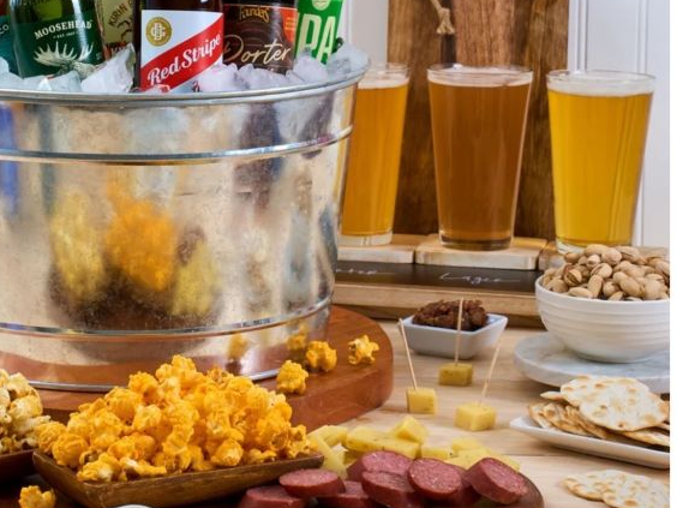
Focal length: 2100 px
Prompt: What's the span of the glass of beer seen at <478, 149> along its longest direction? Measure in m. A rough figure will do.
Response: 0.18 m

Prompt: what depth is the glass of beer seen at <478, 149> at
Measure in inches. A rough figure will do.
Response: 81 in

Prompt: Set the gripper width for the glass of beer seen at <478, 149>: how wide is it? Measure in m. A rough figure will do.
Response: 0.09 m

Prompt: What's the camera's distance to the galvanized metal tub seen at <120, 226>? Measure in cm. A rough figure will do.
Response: 163 cm

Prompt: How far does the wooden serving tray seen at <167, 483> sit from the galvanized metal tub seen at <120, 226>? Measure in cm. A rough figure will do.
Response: 24 cm

